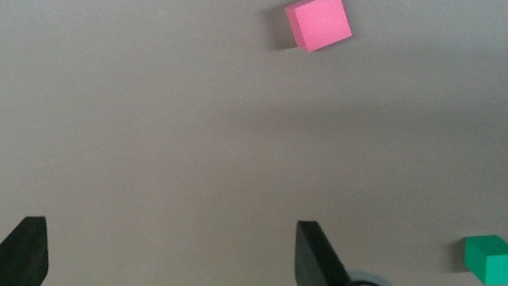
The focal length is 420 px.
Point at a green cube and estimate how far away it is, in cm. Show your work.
Location: (492, 259)
Endpoints: (492, 236), (492, 285)
Size in the image = 285 − 236 = 49 px
True size ≈ 7.1 cm
Depth = focal length × true size / size in the image = 420 × 7.1 / 49 = 60.9 cm
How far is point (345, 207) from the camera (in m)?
0.648
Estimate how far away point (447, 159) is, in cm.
63.0
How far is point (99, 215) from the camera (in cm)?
65.4
